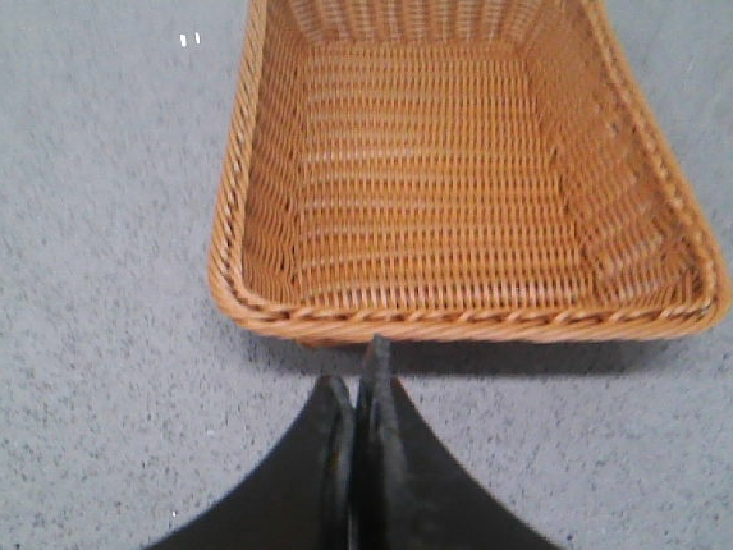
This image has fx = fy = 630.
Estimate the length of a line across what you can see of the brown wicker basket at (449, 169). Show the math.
Real size ≈ 23.9 cm
Edge pixels: (224, 172), (679, 172)
Size in pixels = 679 − 224 = 455 px
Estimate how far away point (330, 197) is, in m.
0.390
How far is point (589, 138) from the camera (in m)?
0.394
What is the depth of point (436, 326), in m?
0.273
